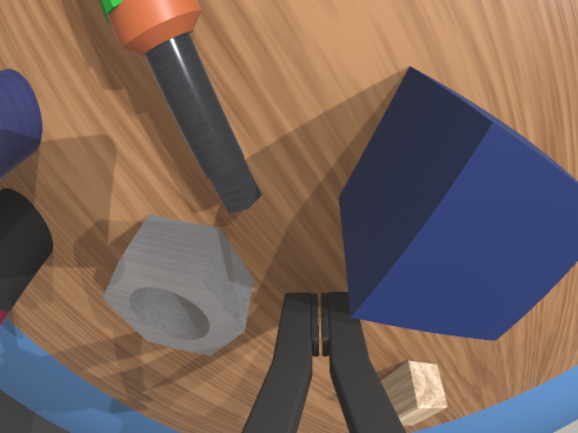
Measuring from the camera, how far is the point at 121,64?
0.208 feet

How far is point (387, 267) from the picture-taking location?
45 millimetres

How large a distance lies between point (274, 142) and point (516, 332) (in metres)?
0.143

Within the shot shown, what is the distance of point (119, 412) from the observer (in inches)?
9.57

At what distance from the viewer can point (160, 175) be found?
81mm

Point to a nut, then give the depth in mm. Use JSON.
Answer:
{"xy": [187, 273], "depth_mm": 74}

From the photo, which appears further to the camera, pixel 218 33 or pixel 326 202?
pixel 326 202

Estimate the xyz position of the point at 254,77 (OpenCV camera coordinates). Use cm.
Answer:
(-0.8, -3.0, 6.4)

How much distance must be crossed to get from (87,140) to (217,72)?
0.044 metres

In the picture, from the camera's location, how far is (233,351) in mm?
131

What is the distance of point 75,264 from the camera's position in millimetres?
108

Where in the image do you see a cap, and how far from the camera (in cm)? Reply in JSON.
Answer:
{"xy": [2, 247], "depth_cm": 7.6}

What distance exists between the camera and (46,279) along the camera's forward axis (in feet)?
0.390

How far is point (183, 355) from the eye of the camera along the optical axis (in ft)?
0.459

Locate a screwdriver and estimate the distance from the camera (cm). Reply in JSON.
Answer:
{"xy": [160, 28], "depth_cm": 4.5}

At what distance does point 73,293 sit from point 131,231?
0.210 ft

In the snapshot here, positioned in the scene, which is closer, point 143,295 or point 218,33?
point 218,33

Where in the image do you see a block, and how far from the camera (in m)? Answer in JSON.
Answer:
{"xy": [458, 218], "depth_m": 0.038}

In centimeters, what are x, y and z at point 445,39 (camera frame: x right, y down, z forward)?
(3.3, -3.8, 5.5)
